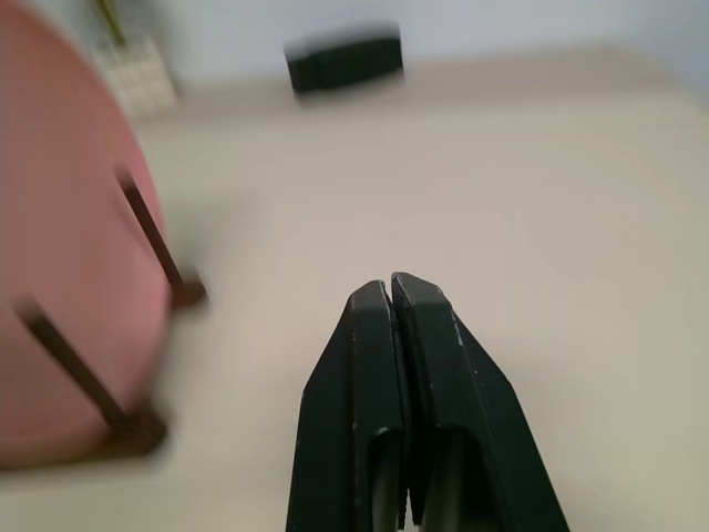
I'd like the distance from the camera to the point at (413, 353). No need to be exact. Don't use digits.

sixty-nine millimetres

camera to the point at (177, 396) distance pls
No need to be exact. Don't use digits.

two hundred twenty-seven millimetres

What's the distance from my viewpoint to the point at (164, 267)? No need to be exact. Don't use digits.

two hundred fifty-eight millimetres

